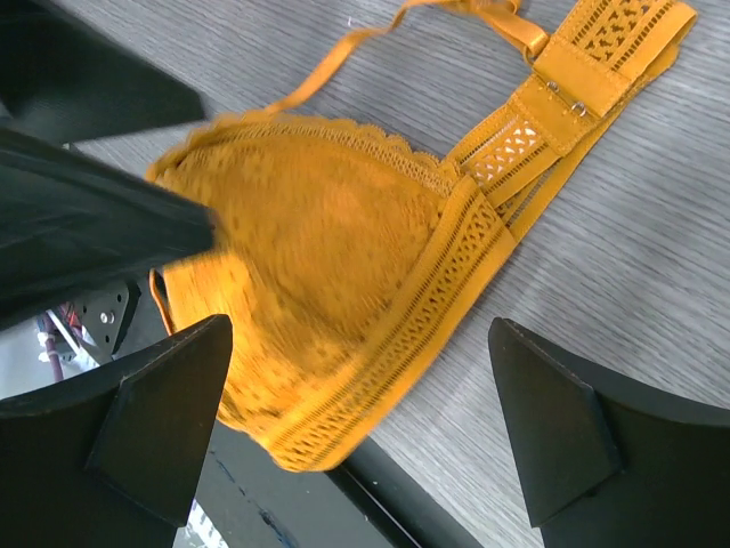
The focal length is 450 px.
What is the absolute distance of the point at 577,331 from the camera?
175mm

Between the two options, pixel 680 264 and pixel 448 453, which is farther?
pixel 448 453

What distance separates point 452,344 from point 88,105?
0.610 feet

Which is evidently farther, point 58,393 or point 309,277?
point 309,277

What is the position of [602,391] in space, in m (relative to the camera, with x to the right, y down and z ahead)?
(0.045, 0.022, 0.084)

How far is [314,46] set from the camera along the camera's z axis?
0.771 feet

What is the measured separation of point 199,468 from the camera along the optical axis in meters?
0.122

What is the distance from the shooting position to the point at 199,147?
192mm

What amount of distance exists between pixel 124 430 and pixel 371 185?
0.418 feet

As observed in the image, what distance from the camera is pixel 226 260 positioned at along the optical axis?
167mm

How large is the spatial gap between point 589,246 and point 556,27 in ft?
0.280

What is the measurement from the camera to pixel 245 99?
10.44 inches

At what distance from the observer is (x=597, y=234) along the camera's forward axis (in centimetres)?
16.8

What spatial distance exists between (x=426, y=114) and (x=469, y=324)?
0.319ft

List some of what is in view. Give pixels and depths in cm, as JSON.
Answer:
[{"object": "bra", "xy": [342, 274], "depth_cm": 17.3}]

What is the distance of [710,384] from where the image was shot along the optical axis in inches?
6.00

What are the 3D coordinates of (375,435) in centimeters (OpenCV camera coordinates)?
(0.5, 8.4, 23.1)

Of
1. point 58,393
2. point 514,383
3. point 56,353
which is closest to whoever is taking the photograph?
point 58,393
